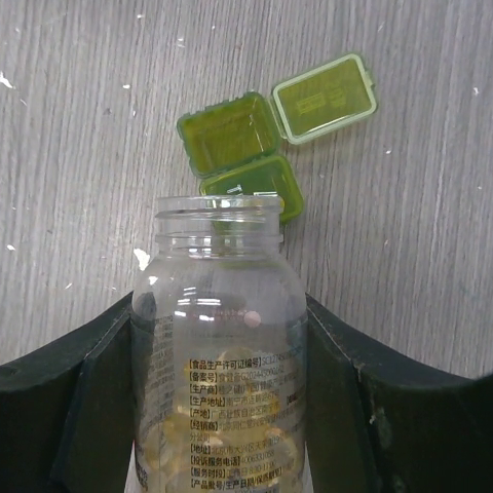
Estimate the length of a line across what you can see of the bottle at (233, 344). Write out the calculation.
Actual size ≈ 4.7 cm
Edge pixels: (131, 344), (305, 344)
Size in pixels = 305 - 131 = 174 px
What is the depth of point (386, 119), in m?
0.20
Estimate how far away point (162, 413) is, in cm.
10.0
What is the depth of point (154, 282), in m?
0.11
